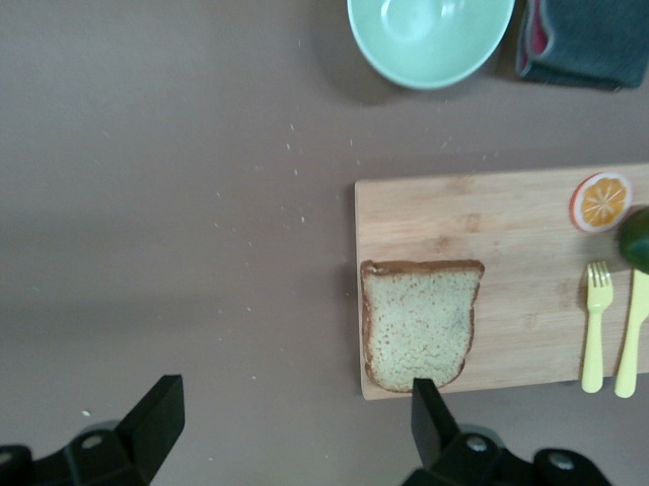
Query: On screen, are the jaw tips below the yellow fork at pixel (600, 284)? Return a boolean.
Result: True.
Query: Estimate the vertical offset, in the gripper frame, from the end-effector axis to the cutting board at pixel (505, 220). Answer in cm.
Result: In the tool frame, the vertical correction needed to align with the cutting board at pixel (505, 220) is 5.9 cm up.
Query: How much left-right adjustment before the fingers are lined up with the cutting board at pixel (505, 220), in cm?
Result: 18.1 cm to the right to line up with the cutting board at pixel (505, 220).
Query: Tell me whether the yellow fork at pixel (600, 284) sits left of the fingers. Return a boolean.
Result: false
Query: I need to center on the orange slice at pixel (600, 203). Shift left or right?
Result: I'm going with right.
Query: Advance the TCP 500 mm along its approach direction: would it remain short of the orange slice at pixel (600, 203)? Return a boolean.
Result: false
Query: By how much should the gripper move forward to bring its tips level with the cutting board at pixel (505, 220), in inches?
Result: 8.3 in from the fingertips.
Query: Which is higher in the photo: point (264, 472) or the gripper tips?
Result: The gripper tips are higher in the photo.
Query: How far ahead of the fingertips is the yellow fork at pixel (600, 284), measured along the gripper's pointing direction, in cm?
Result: Around 22.2 cm to go.
